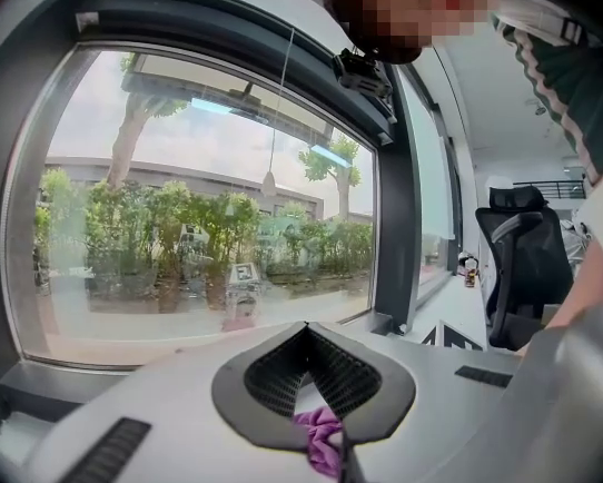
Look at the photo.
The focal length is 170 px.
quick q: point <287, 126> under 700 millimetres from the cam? yes
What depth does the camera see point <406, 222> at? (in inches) About 17.5 inches.
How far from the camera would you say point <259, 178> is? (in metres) Roughly 0.300 metres.
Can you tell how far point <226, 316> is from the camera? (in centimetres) Around 27.2 centimetres.
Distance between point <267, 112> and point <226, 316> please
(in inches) The distance is about 16.1 inches.
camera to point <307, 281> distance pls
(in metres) Looks like 0.376 metres.
